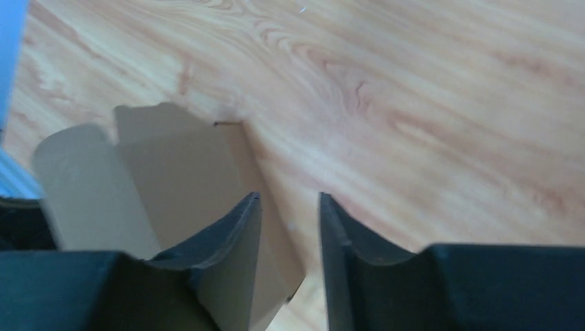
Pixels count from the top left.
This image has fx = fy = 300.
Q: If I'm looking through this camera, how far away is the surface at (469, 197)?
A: The surface at (469, 197) sits 25.1 cm from the camera.
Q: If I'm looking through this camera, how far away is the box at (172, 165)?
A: The box at (172, 165) sits 23.5 cm from the camera.
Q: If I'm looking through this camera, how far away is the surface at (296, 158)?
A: The surface at (296, 158) sits 30.7 cm from the camera.
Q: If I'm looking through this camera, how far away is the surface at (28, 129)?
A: The surface at (28, 129) sits 48.3 cm from the camera.
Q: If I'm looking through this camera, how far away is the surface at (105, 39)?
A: The surface at (105, 39) sits 39.1 cm from the camera.
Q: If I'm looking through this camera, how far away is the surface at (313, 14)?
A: The surface at (313, 14) sits 28.2 cm from the camera.
